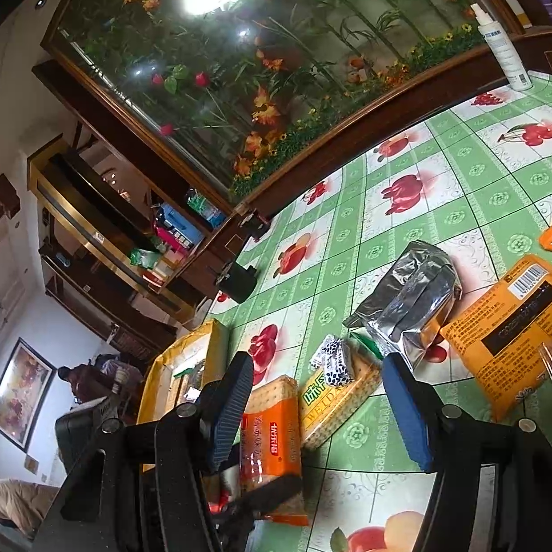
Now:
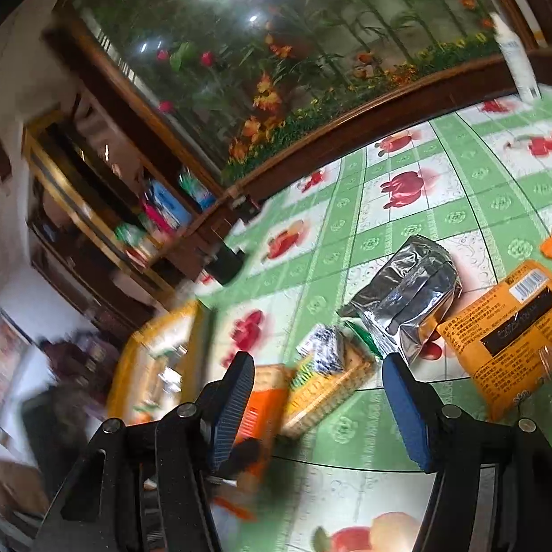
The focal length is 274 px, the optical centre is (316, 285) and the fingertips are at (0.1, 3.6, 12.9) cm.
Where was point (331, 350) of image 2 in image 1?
[339, 362]
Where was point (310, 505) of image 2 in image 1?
[329, 508]
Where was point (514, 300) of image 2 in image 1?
[513, 297]
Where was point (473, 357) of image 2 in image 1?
[475, 357]
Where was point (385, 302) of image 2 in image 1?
[387, 310]
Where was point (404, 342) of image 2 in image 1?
[407, 348]
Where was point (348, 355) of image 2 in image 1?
[357, 365]
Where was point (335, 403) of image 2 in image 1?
[349, 412]
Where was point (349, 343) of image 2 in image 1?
[356, 354]
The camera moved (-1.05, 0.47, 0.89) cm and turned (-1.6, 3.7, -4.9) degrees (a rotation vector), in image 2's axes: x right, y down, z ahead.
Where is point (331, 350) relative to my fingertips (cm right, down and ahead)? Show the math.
Match in image 1: (339, 362)
Lens distortion: small
Corrected for the turn = (339, 362) rotated by (1.6, -3.7, 4.9) degrees = (315, 355)
Parallax in x = 315 − 331 = -16 px
Pixels from centre = 315 − 316 = -1 px
Depth = (focal length × move right − pixels from centre × move ahead) / parallax = (274 × (-1.05) − (-1) × 0.89) / (-16) = (-287.7 − (-0.89)) / (-16) = -286.81 / (-16) = 17.9 cm
Right of the camera ≈ 1.0 cm
Down from the camera ≈ 4.4 cm
From the fingertips = (right, down, depth) − fingertips = (1.0, 4.4, 17.9) − (0.1, 3.6, 12.9) = (0.9, 0.8, 5.0) cm
Would the fingertips close on that exact spot? no
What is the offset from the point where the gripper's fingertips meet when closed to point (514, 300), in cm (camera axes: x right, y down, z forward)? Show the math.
Match in image 1: (513, 297)
Lens distortion: too large to triangulate
Depth by eye ≈ 13.9 cm
Right of the camera ≈ 12.4 cm
Down from the camera ≈ 0.9 cm
From the fingertips = (right, down, depth) − fingertips = (12.4, 0.9, 13.9) − (0.1, 3.6, 12.9) = (12.3, -2.7, 1.0) cm
Would the fingertips close on that exact spot? no
